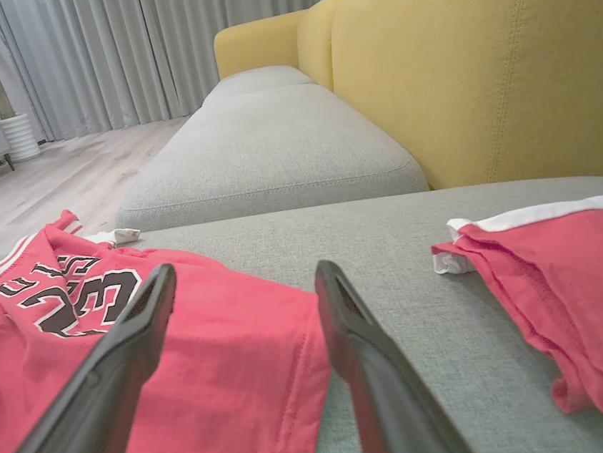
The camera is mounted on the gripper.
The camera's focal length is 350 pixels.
Question: At what distance from the camera does the yellow backrest at (497,67) appear, in cm?
Answer: Roughly 50.2 centimeters from the viewpoint.

Question: How much is the distance from the yellow backrest at (497,67) to the red hem at (302,379), in cm?
Answer: Just about 50.2 centimeters.

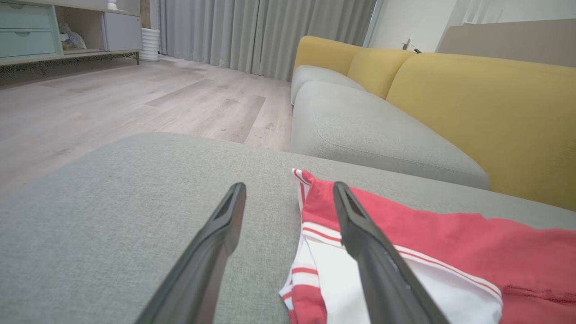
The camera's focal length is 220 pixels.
Question: At what distance from the camera does the garment at (450,234) appear, in cm?
Answer: Roughly 21.2 centimeters from the viewpoint.

Question: How much is the distance from pixel (264,266) to the garment at (450,234), in cm?
Answer: Just about 18.4 centimeters.

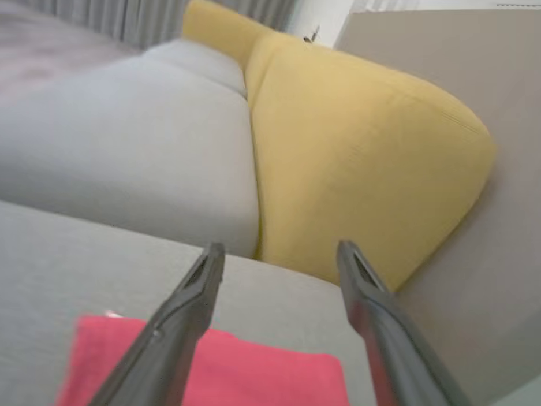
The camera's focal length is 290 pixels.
Question: At what distance from the camera does the garment at (264,371) appear, in cm?
Answer: Roughly 20.6 centimeters from the viewpoint.

Question: How much is the distance from the sofa at (356,157) to the garment at (264,371), in cm?
Answer: Just about 34.4 centimeters.

